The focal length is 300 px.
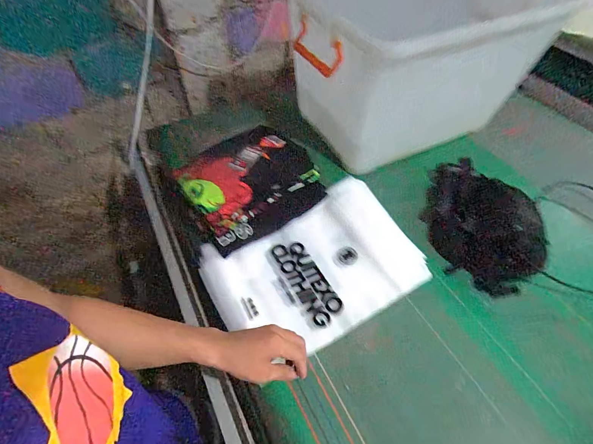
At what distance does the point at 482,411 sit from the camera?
50.4 centimetres

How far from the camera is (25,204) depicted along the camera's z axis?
0.601 metres

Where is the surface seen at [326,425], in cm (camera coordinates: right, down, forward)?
(4.8, 33.1, 49.2)

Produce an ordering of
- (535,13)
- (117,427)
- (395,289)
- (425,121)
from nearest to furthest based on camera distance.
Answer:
(117,427)
(395,289)
(535,13)
(425,121)

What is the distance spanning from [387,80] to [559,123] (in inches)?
23.23

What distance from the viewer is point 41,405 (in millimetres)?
206

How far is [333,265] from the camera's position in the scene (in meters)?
0.620

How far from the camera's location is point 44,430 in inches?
8.03

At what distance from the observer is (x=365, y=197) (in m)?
0.689

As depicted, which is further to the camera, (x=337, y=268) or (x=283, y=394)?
(x=337, y=268)

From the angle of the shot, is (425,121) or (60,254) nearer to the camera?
(60,254)

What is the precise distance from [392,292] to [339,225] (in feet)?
0.593

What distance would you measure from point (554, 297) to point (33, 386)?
0.789 m

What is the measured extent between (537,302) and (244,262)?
590 millimetres

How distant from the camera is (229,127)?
1033 mm

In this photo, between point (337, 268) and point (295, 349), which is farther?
point (337, 268)

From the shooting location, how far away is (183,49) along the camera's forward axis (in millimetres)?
1232

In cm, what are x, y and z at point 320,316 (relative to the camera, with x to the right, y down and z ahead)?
(4.3, 17.2, 55.3)

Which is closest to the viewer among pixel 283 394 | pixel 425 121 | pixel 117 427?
pixel 117 427

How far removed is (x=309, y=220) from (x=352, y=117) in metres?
0.382

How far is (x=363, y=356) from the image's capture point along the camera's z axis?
56.1 cm

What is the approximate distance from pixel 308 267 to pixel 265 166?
9.94 inches

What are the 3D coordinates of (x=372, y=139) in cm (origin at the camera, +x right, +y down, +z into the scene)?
(23.8, -25.9, 94.7)
